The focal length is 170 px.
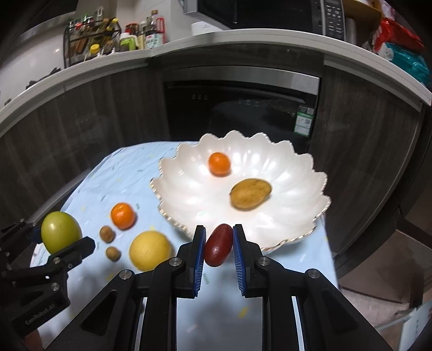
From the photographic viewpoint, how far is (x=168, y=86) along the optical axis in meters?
0.574

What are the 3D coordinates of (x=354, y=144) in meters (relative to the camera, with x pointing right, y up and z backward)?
(0.369, 0.112, -0.328)

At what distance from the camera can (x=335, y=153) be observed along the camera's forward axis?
379 mm

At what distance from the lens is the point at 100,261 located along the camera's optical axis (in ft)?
0.643

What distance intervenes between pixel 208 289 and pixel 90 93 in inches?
25.49

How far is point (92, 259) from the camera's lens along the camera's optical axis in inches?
7.69

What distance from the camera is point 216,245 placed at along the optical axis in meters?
0.104

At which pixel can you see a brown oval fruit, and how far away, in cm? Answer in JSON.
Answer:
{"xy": [250, 193], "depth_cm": 25.1}

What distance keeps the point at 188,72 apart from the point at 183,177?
43.1 centimetres

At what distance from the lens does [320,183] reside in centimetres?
23.3

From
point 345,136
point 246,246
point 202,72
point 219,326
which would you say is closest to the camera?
point 246,246

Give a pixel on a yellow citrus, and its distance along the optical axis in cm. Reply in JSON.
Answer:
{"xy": [149, 250], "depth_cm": 17.4}

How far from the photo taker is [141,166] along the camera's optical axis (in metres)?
0.385

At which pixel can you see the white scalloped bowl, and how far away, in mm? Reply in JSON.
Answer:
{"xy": [296, 224], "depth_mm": 221}

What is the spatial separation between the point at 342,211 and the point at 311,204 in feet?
1.215

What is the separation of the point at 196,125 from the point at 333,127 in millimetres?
488

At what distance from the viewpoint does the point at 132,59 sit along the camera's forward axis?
42.2 cm

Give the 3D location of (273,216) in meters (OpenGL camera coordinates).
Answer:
(0.090, -0.049, -0.257)

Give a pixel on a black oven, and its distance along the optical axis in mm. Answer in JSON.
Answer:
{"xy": [243, 108], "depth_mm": 472}

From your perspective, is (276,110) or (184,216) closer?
(184,216)

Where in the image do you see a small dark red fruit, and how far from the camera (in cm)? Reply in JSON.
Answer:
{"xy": [218, 247], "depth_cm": 10.3}

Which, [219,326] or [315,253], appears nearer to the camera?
[219,326]
